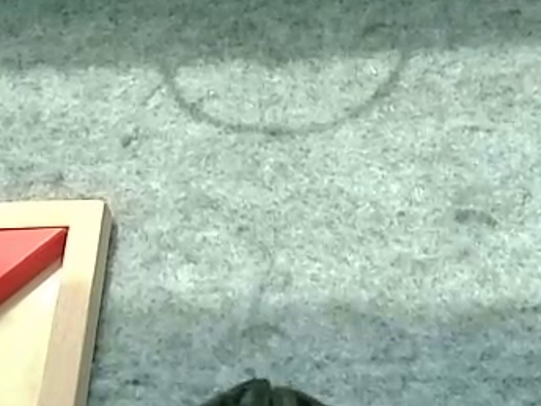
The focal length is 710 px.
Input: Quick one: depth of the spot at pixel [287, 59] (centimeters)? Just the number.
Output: 26.1
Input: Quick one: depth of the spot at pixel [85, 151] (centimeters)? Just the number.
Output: 24.7
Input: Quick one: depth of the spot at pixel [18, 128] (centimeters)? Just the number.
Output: 25.6
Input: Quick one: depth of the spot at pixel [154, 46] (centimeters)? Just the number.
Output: 27.2
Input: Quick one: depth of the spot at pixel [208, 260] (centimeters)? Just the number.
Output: 21.8
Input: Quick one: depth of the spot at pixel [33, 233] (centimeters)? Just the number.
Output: 21.9
